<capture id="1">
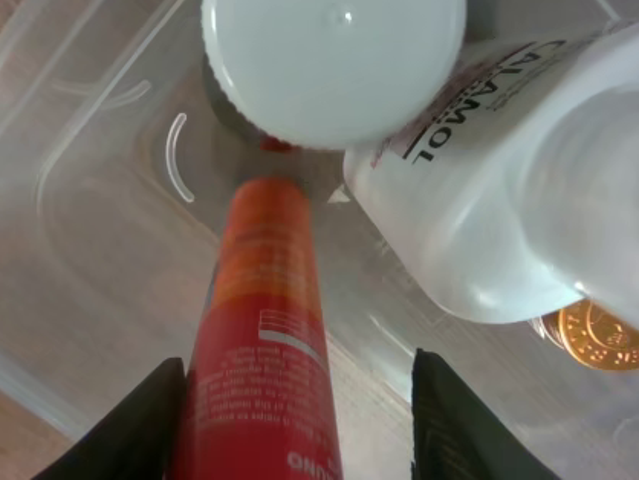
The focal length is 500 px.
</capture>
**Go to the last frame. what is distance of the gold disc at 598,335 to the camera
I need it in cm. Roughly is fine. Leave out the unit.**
13

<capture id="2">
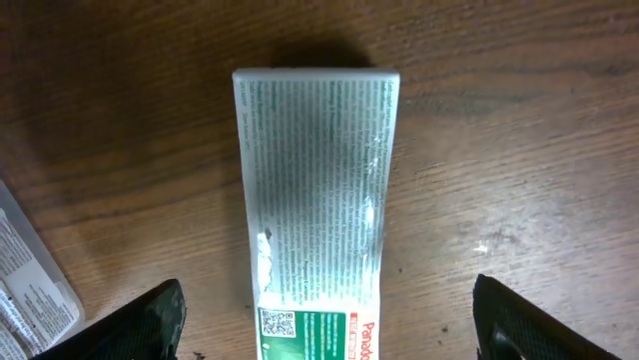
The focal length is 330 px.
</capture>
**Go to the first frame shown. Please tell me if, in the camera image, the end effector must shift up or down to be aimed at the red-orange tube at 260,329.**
up

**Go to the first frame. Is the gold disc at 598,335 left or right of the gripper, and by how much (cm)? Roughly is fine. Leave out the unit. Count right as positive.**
+9

